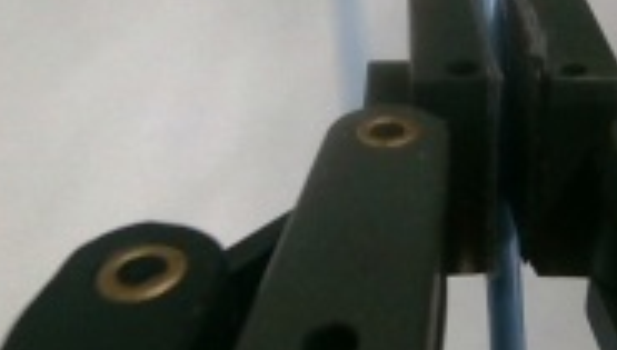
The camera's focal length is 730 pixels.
Q: Need the closer of the spot at column 311, row 255 and the spot at column 108, row 35 to the camera. Reply in plain English.
A: The spot at column 311, row 255, it seems.
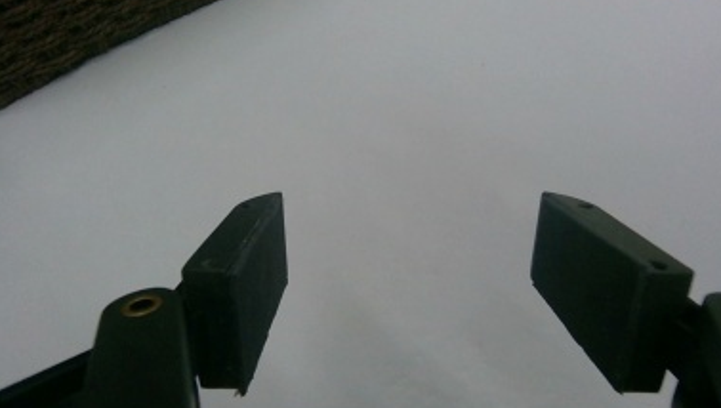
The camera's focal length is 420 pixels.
Q: Need the closer of the spot at column 489, row 12 and the spot at column 121, row 187 to the camera. Reply in plain English.
A: The spot at column 121, row 187, it seems.
